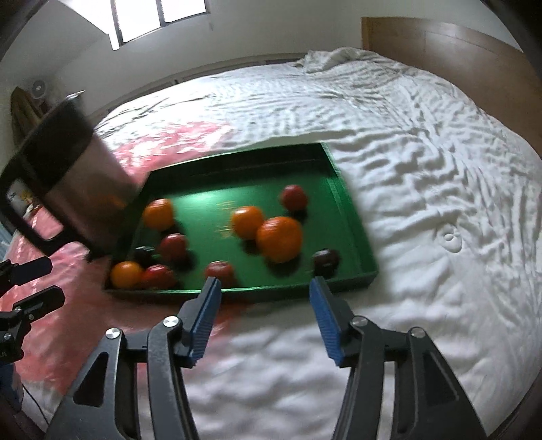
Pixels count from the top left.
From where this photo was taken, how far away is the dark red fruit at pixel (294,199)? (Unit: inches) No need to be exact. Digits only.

9

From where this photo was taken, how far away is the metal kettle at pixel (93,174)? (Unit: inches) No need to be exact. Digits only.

8

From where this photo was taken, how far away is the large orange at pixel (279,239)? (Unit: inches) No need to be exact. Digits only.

8

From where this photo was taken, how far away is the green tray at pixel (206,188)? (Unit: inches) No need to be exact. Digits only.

12

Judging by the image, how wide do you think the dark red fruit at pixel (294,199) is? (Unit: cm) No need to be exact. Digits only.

3

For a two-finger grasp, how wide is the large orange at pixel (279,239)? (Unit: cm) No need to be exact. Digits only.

4

